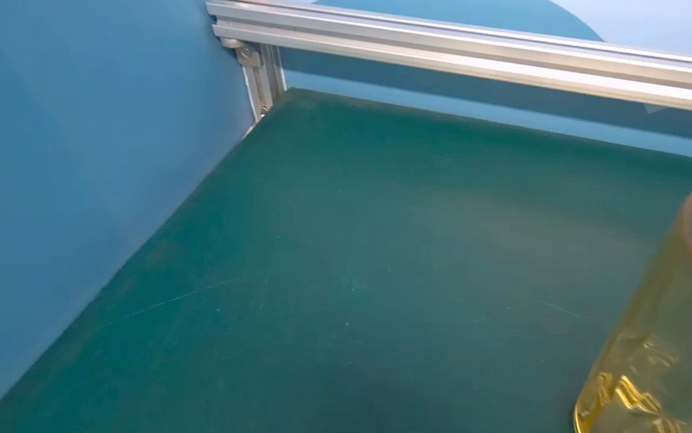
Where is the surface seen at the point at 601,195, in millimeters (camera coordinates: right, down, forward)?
(227, -16, 335)

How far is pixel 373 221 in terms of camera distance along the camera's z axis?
13.03 inches

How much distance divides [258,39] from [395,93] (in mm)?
144

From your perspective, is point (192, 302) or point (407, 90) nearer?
point (192, 302)

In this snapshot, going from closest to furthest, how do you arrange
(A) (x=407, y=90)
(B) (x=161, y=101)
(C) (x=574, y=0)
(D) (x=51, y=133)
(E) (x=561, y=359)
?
1. (E) (x=561, y=359)
2. (D) (x=51, y=133)
3. (C) (x=574, y=0)
4. (B) (x=161, y=101)
5. (A) (x=407, y=90)

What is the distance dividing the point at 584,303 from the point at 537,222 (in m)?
0.077

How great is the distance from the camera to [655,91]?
1.001ft

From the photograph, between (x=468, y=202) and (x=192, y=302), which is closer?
(x=192, y=302)

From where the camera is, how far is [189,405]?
0.238m

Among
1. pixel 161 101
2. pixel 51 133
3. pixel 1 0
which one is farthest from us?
pixel 161 101

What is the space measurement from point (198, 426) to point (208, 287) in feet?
0.308

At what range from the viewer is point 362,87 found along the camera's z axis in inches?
17.88

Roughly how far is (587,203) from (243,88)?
0.379 metres

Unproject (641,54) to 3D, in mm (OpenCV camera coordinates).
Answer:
(241, -122, 314)

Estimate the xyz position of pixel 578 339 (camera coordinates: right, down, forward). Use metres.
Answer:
(0.152, 0.075, 0.241)

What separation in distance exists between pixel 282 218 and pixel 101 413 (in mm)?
170

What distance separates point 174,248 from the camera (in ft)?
1.073

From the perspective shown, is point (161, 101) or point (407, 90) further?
point (407, 90)

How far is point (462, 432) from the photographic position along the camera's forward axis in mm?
210

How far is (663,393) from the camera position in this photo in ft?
0.405

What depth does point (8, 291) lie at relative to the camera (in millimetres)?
283

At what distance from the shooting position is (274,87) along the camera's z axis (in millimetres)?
479

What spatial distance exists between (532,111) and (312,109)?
23.1cm
